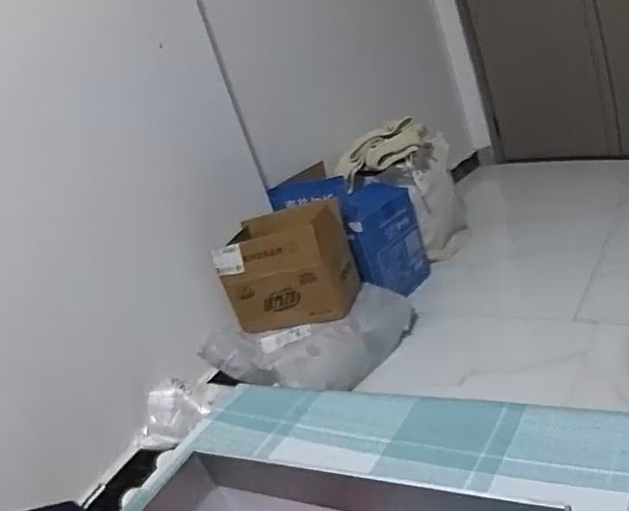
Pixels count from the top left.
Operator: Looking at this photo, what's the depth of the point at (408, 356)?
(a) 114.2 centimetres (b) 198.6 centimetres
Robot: a
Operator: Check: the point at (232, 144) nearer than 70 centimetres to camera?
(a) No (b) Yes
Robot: a
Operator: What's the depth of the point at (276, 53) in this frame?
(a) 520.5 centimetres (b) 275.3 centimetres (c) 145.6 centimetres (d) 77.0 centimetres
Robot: c
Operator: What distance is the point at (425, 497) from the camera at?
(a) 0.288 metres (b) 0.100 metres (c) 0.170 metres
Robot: c
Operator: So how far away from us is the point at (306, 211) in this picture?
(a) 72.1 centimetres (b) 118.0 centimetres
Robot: b
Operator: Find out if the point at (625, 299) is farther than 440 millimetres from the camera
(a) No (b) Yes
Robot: b
